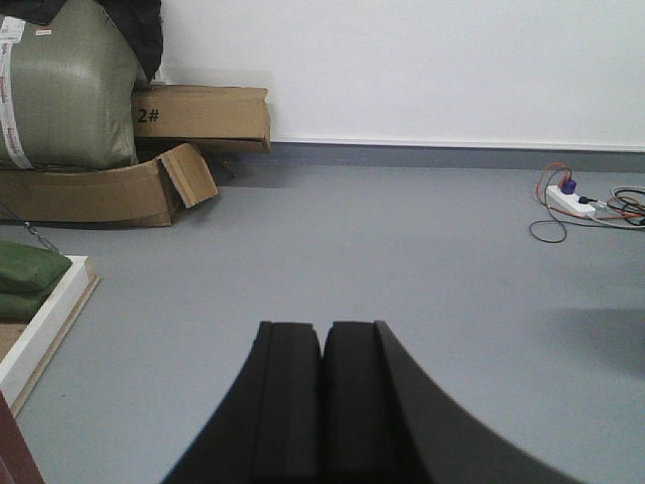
What is the distance between the camera and the surface at column 505, row 67 (metres)?
2.0 metres
Estimate the camera's range to the surface at column 244, row 214. I need it in metres.
1.9 metres
Checking: how far is the surface at column 87, row 112 from my camera right now (metres)?
1.6 metres
In this picture, how far from the camera is the surface at column 269, row 279 (metres)?
1.6 metres
Estimate the depth separation of the surface at column 531, row 365 relative to the surface at column 306, row 400. I need it in metres.
1.2 metres
How long would a straight line from the surface at column 306, row 400 to the surface at column 244, row 214 be (metres)?
1.8 metres
what's the real distance the surface at column 531, row 365 to the surface at column 96, row 460
I need it in metres.
1.1 metres
